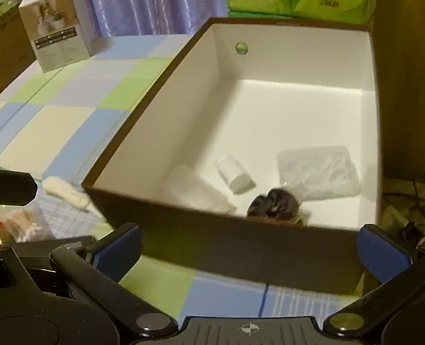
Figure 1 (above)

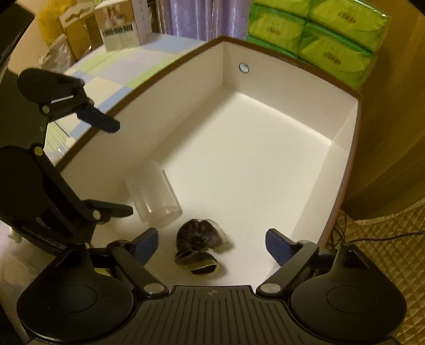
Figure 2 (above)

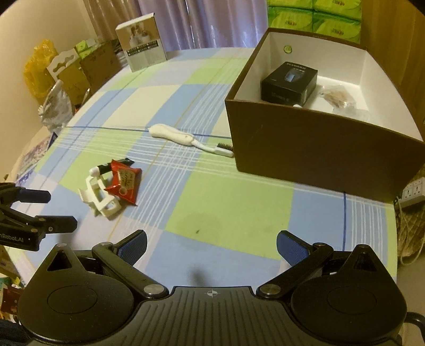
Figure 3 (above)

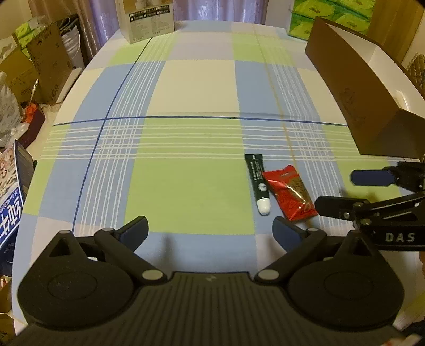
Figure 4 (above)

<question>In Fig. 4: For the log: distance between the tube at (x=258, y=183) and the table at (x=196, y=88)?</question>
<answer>about 204mm</answer>
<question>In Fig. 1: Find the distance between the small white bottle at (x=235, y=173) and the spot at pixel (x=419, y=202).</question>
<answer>about 552mm</answer>
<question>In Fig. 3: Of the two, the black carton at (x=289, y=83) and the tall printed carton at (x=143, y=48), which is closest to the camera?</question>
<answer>the black carton</answer>
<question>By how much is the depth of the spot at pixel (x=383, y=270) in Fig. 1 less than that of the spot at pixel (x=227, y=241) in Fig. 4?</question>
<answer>99mm</answer>
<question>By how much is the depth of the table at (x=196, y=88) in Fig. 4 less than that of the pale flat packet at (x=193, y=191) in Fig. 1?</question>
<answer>79mm</answer>
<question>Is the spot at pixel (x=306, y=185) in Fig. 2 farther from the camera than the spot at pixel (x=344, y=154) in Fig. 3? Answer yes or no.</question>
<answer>yes</answer>
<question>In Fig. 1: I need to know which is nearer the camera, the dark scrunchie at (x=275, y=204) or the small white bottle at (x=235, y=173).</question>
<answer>the dark scrunchie</answer>
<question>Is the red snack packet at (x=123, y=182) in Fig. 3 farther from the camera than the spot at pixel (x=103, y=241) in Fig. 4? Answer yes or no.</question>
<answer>yes</answer>
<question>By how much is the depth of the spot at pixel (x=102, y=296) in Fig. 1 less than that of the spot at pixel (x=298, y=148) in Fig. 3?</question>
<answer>132mm</answer>
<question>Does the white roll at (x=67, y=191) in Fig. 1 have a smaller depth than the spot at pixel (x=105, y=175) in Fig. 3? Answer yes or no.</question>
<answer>no</answer>
